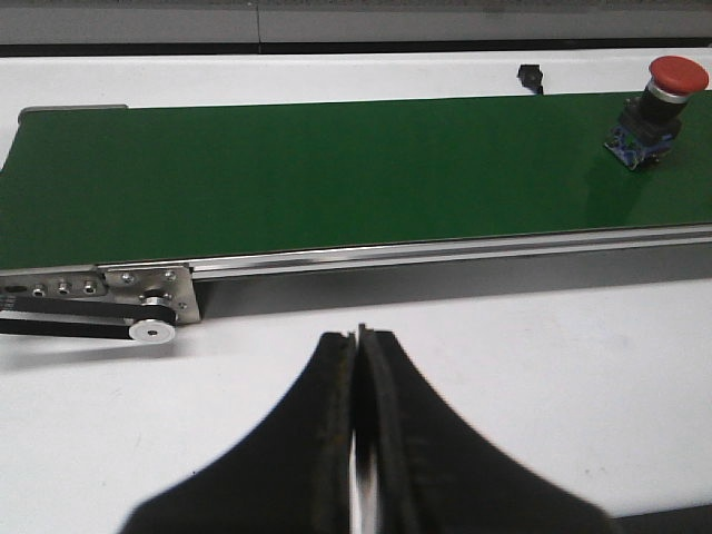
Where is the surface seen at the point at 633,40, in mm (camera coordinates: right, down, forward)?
(328, -239, 653)

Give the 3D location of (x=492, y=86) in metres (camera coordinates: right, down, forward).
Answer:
(0.146, -0.168, 0.590)

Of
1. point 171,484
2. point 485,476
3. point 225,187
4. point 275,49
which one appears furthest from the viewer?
point 275,49

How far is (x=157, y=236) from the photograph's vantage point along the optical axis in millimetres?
349

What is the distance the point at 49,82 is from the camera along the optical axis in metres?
0.547

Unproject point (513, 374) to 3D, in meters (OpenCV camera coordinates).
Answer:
(0.108, 0.091, 0.379)

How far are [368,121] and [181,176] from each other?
148mm

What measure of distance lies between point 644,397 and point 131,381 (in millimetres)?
344

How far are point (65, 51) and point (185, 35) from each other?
126 mm

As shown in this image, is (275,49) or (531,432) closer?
(531,432)

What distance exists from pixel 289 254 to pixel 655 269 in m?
0.301

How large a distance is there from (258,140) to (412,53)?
0.285m

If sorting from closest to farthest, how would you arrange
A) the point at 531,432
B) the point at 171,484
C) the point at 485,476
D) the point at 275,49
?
the point at 485,476 < the point at 171,484 < the point at 531,432 < the point at 275,49

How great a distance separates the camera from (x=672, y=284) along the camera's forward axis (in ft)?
1.433

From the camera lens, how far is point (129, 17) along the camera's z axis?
562 millimetres

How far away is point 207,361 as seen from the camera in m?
0.373

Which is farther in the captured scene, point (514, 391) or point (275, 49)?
point (275, 49)

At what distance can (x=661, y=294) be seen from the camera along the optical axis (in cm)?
43.0

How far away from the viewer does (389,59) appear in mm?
611

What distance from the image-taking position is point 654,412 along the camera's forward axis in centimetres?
36.8

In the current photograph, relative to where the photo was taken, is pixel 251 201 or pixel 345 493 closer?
pixel 345 493

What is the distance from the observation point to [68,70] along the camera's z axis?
561 millimetres

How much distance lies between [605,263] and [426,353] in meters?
0.176
